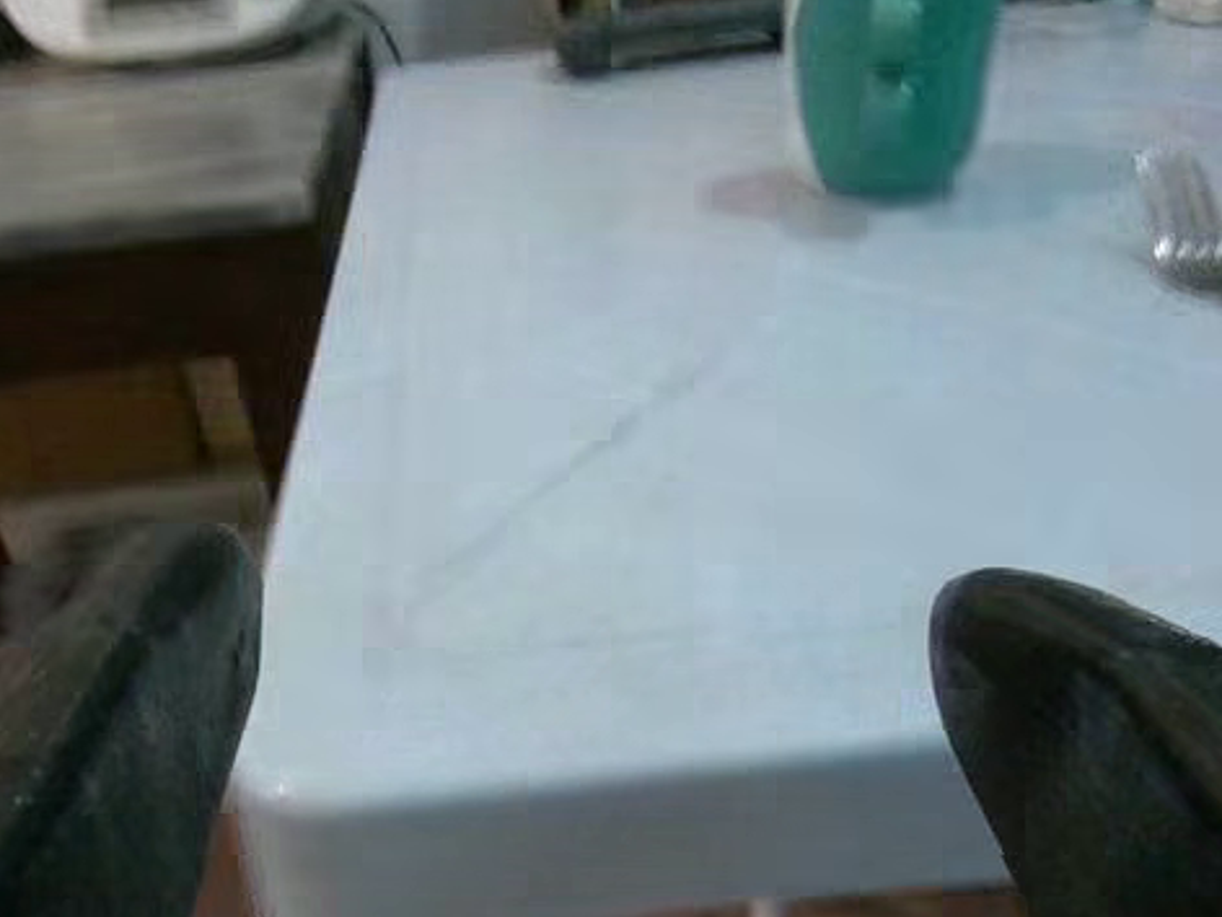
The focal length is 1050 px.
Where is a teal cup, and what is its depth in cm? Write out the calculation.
Position in the image: (891, 60)
Edges: (793, 31), (986, 70)
Span in the image = sqrt((986 - 793)**2 + (70 - 31)**2) = 197 px
Actual span ~ 7.4 cm
Depth = focal length * actual span / span in the image = 1050 * 7.4 / 197 = 39.4 cm
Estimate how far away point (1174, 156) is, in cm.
36.6
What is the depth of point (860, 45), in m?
0.383
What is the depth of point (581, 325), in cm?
34.3
